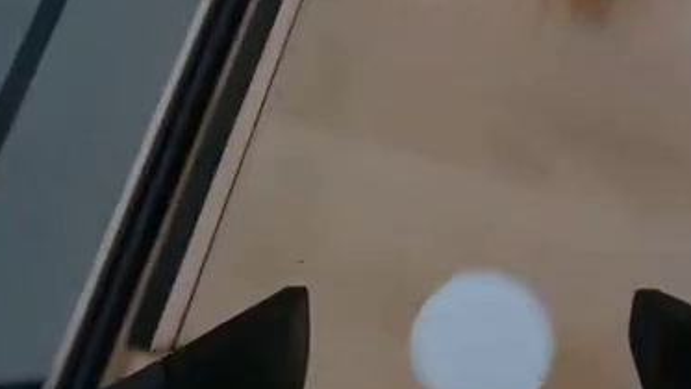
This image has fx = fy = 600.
Compute the depth of point (x=432, y=175) in camera coordinates. Reply in plain English.
Answer: Looks like 27.2 cm.
From the camera, how far is point (x=289, y=50)? Reply in plain English.
Answer: It's 30.6 cm away.
Is point (x=106, y=71) or point (x=238, y=87) the nearer one? Reply in plain English.
Answer: Closer: point (x=238, y=87)
distance from camera to point (x=315, y=113)? Reply in plain English.
Answer: About 29.4 cm from the camera.
What's the range from the camera to point (x=651, y=102)? Reply in plain English.
Answer: About 25.5 cm from the camera.
Estimate the camera's range to point (x=564, y=45). Reply in plain English.
Answer: Around 27.2 cm.
